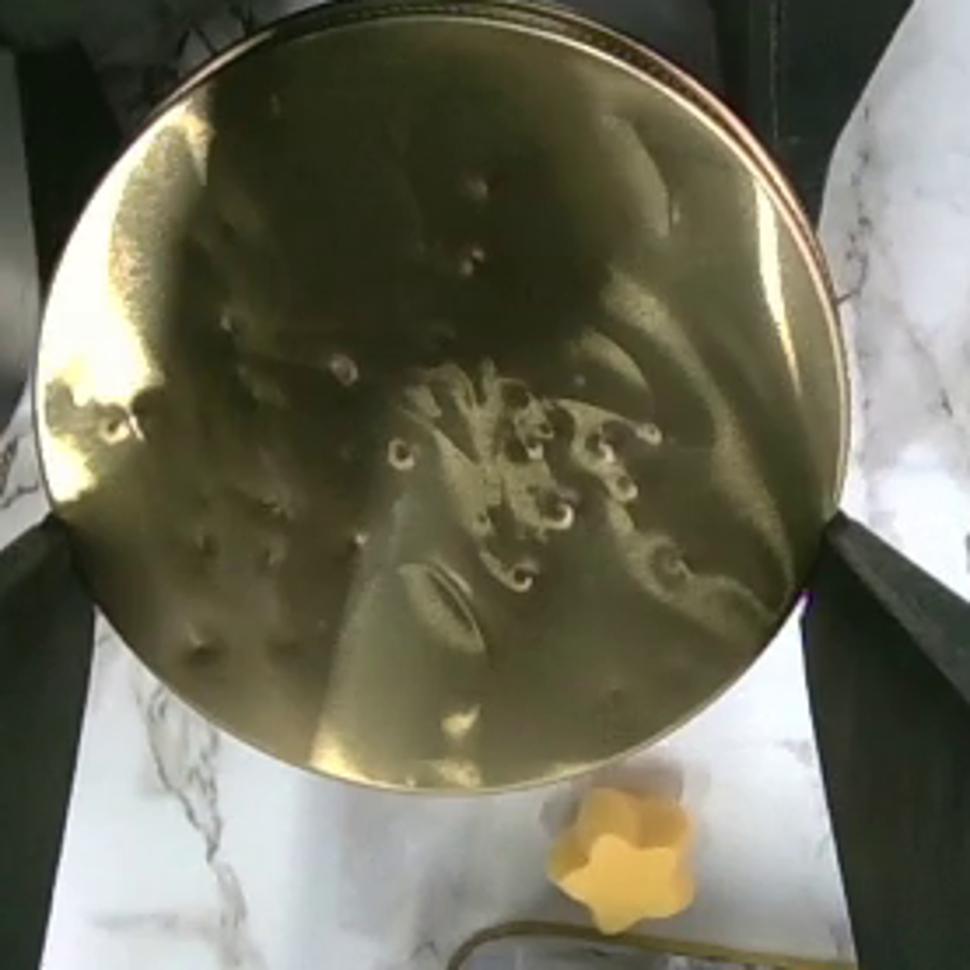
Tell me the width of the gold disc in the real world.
I'd estimate 7.9 cm.
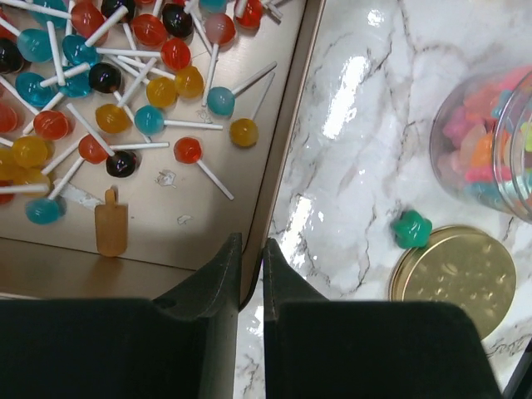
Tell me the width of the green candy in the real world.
I'd estimate 2.2 cm.
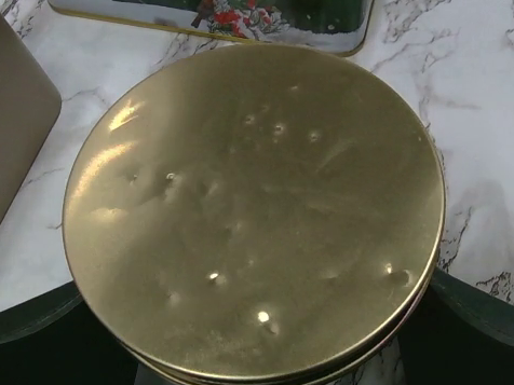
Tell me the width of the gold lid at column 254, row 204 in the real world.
I'd estimate 7.9 cm.
